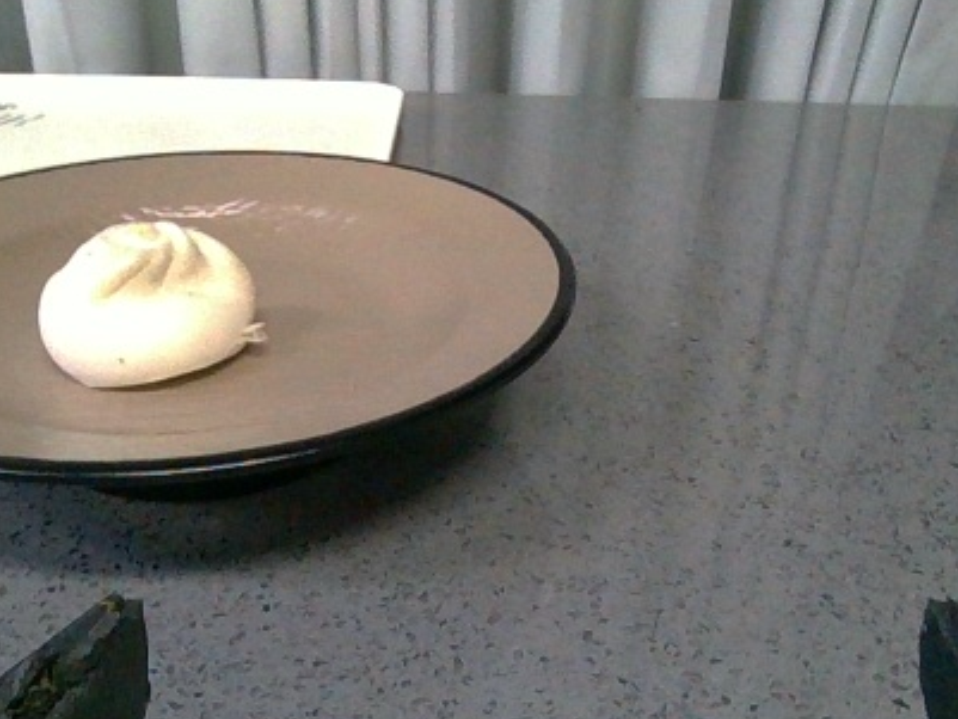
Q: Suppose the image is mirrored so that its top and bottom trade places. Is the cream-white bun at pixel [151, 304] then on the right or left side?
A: left
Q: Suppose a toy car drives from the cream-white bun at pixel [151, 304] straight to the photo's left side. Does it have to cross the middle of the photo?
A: no
